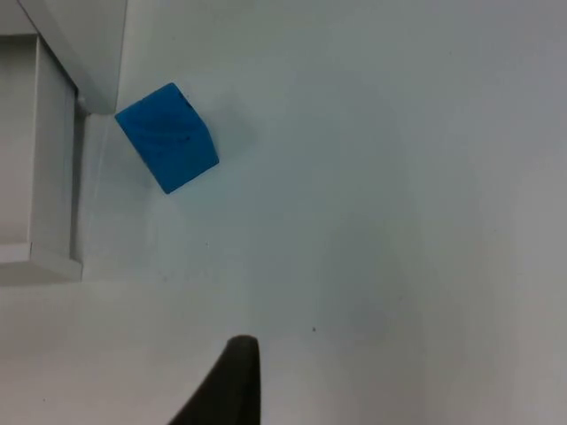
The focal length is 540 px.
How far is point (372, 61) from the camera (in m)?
0.458
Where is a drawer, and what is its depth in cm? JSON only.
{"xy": [36, 90], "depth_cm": 35.7}
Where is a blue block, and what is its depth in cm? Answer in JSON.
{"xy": [162, 126], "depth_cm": 38.0}
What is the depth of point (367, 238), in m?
0.397
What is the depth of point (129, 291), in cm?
38.9
